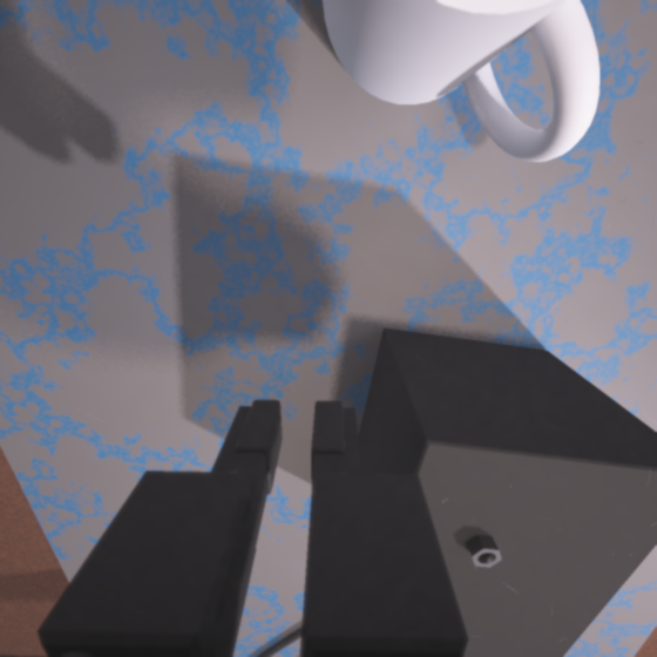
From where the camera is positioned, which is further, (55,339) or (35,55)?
(55,339)

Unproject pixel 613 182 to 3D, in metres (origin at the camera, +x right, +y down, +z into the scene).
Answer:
(0.136, -0.070, 0.156)

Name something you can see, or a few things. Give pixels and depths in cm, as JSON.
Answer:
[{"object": "nut", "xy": [481, 547], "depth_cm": 11.6}, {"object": "box", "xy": [515, 481], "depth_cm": 10.9}]

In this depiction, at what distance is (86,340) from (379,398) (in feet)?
0.565

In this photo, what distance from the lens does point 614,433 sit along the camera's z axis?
122 millimetres

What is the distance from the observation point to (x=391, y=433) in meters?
0.142

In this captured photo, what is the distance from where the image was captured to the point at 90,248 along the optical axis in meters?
0.170

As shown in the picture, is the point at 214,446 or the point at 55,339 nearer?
the point at 55,339

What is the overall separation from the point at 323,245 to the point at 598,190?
0.136 m

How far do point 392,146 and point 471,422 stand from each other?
0.409ft

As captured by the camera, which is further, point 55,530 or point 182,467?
point 55,530

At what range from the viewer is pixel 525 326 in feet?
0.611

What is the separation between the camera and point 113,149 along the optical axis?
152 millimetres

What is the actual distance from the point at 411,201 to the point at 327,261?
0.050 meters

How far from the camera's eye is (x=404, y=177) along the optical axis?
0.511ft

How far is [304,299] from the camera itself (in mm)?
180

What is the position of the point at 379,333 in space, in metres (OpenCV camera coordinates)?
(0.029, 0.003, 0.188)

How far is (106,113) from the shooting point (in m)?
0.146
